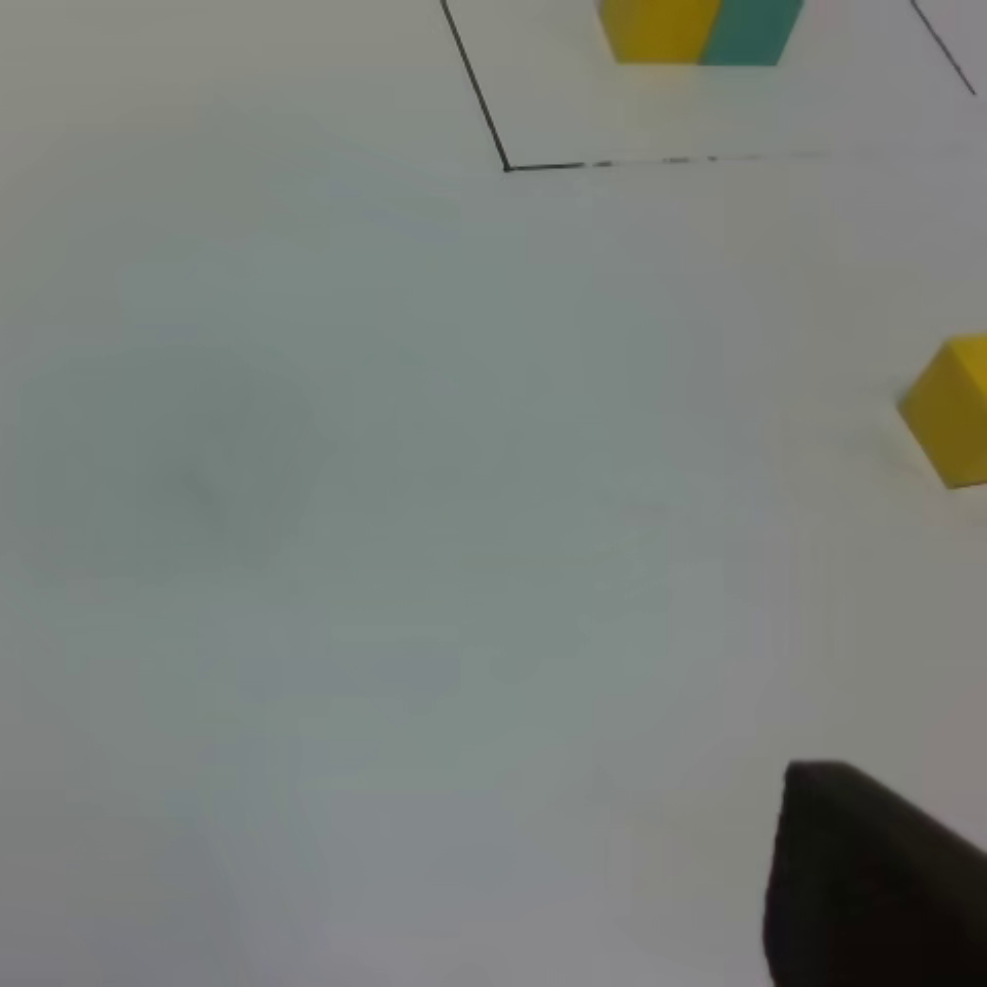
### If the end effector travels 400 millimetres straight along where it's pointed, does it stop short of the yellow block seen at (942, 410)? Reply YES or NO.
NO

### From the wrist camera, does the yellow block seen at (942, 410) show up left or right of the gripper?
right

